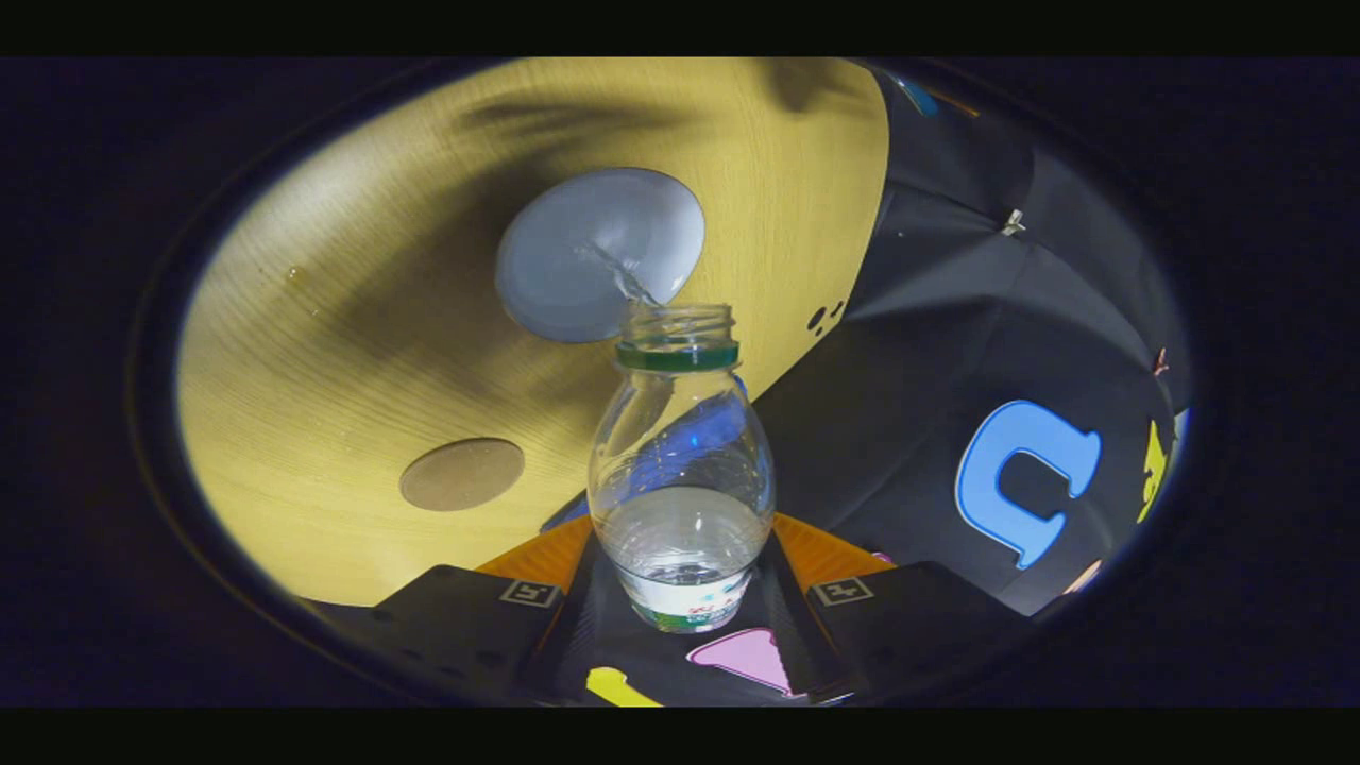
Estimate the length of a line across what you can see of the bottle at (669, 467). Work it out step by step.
Actual size: about 5.9 cm
Edge pixels: (590, 467), (771, 467)
Size in the image = 771 - 590 = 181 px
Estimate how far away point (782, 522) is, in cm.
12.5
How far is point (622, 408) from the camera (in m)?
0.095
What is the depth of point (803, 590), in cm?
7.5
